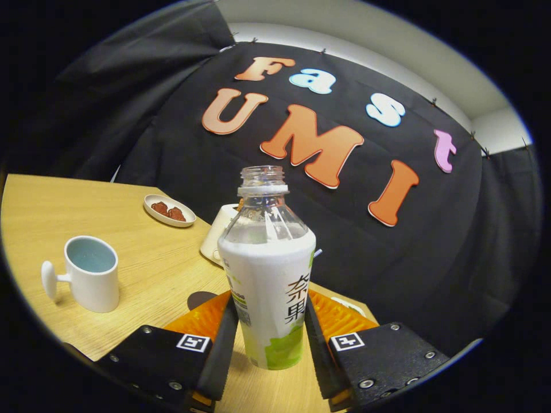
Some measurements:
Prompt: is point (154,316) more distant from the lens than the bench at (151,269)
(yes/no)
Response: no

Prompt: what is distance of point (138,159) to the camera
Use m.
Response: 0.792 meters

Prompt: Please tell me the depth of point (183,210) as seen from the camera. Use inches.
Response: 23.6 inches

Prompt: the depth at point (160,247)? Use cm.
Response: 34.2 centimeters

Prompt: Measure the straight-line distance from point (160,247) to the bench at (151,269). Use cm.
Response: 9.2 centimeters

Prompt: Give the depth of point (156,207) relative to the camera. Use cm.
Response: 50.6 centimeters

